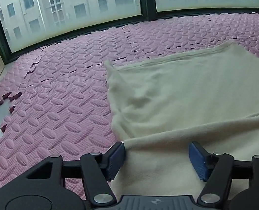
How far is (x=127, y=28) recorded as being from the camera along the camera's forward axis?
56.5cm

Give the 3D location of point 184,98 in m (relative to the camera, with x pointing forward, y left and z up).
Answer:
(0.234, -0.072, 0.009)

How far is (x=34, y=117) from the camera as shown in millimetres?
274

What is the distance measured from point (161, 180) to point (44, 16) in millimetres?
692

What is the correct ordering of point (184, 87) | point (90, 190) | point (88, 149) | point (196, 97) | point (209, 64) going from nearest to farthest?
point (90, 190)
point (88, 149)
point (196, 97)
point (184, 87)
point (209, 64)

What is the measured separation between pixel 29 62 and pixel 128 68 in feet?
1.195

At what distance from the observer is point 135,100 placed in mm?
241

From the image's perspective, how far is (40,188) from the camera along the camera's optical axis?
63 mm

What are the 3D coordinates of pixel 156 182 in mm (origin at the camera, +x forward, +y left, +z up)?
(134, -20, -61)

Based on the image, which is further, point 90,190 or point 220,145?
point 220,145

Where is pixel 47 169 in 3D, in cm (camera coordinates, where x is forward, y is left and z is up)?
(8.4, 4.3, -3.3)

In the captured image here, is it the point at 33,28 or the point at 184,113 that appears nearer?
the point at 184,113

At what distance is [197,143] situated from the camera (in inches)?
5.02

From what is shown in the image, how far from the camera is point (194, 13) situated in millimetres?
634

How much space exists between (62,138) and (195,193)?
0.173 m

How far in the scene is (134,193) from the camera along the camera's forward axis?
0.427 ft

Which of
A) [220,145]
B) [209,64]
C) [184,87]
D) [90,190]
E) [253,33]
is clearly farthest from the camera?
[253,33]

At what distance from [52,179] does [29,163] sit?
16.7 centimetres

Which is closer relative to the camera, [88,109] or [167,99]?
[167,99]

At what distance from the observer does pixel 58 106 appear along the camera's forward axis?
0.284 meters

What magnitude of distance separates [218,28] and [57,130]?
492mm

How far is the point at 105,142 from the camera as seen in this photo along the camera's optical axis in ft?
0.678

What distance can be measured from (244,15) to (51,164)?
0.812 metres
